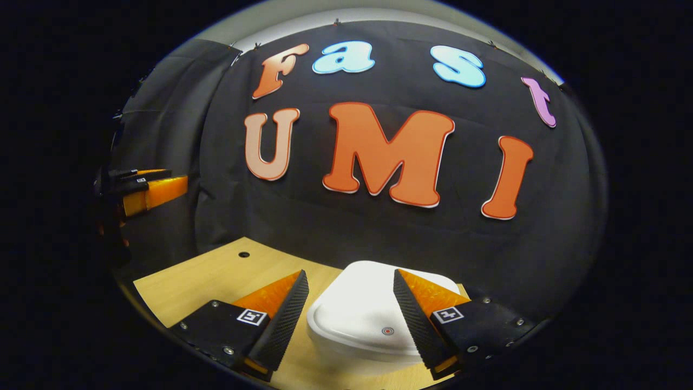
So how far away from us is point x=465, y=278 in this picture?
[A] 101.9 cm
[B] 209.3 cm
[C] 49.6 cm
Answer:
[C] 49.6 cm
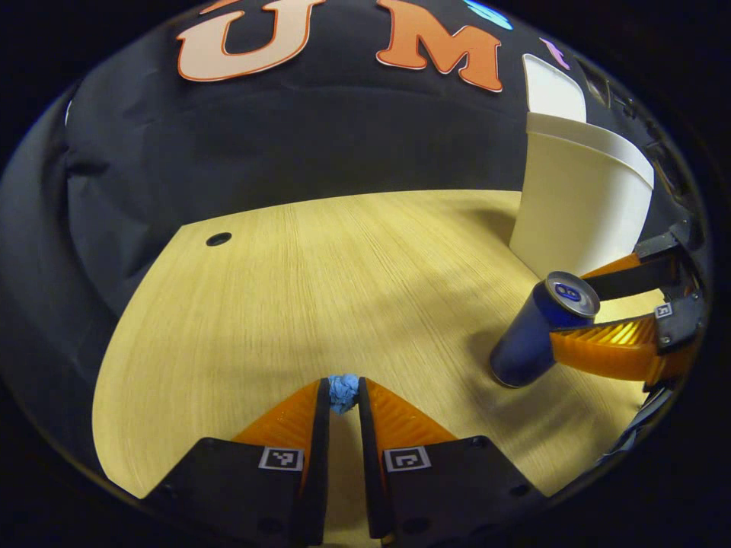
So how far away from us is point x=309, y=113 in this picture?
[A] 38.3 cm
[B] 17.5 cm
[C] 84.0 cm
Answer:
[A] 38.3 cm
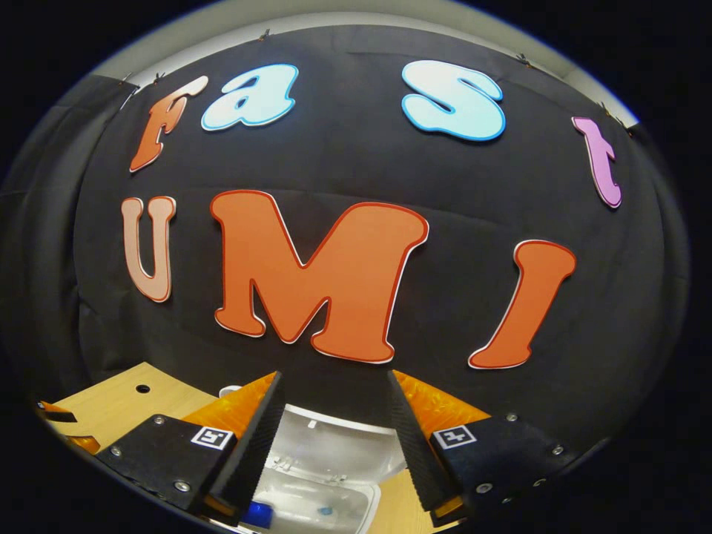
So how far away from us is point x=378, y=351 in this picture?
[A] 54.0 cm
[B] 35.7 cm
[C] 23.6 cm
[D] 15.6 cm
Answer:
[B] 35.7 cm
